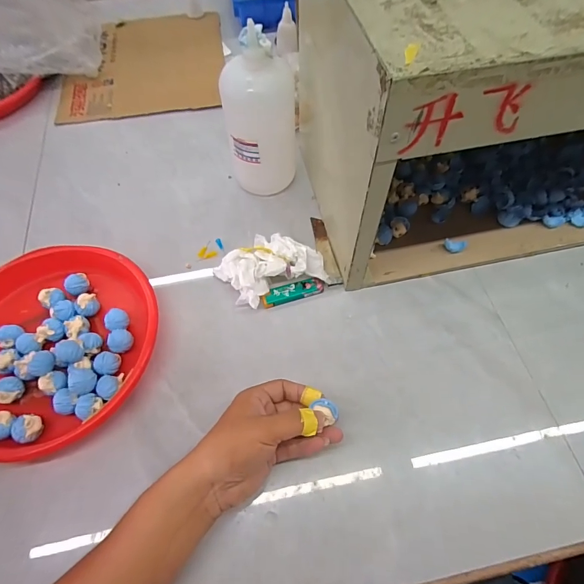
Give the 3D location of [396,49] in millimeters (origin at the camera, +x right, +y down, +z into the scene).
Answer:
(73, -171, 269)

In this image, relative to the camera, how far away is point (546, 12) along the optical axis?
28.8cm

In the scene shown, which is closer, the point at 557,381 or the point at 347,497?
the point at 347,497

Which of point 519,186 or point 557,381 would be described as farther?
point 519,186

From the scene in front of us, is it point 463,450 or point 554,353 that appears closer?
point 463,450

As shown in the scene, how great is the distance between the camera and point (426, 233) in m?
0.514

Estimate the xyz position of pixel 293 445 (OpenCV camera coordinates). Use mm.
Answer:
(1, 149, 370)

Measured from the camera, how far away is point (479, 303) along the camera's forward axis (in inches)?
18.86

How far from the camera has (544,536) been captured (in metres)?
0.359

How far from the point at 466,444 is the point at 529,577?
344 mm

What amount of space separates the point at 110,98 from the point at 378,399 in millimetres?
702

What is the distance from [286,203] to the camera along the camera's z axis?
1.856 feet

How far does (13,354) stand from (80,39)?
0.585 meters

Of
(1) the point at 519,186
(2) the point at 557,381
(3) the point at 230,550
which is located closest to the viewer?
(3) the point at 230,550

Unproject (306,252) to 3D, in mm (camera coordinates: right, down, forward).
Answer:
(19, -52, 496)

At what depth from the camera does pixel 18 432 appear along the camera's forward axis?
38.7 centimetres

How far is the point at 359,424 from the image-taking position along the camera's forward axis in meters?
0.415

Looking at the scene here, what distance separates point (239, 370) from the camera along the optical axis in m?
0.439

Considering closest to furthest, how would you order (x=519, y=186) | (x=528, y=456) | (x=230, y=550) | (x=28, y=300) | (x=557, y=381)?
(x=230, y=550) < (x=528, y=456) < (x=557, y=381) < (x=28, y=300) < (x=519, y=186)

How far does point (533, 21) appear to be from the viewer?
0.927ft

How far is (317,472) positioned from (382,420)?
0.089 meters

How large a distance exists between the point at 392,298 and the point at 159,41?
0.753 m

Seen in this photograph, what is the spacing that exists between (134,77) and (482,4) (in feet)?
2.198
